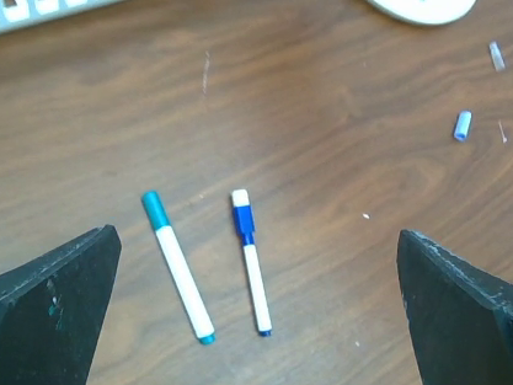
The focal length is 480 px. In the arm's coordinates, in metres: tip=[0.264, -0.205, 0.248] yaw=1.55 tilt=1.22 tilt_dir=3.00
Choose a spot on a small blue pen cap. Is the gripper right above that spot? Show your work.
Small blue pen cap: pixel (461, 123)
Going straight down, the gripper lands at: (163, 297)
Gap right in the image ~ 0.295 m
Gap up in the image ~ 0.185 m
Image right, in the arm's axes = (cos(yaw), sin(yaw)) = (cos(1.55), sin(1.55)) = (0.021, 1.000)
Image up, in the arm's axes = (-sin(yaw), cos(yaw)) = (-1.000, 0.021)
Move = gap right * image right + gap up * image up = 0.295 * (0.021, 1.000) + 0.185 * (-1.000, 0.021) = (-0.179, 0.299) m
Goal = tip + move = (0.264, -0.205) + (-0.179, 0.299) = (0.085, 0.094) m
Distance to move = sqrt((-0.179)**2 + 0.299**2) = 0.348 m
Lined up (within 0.02 m)? 0.348 >= 0.02, so no
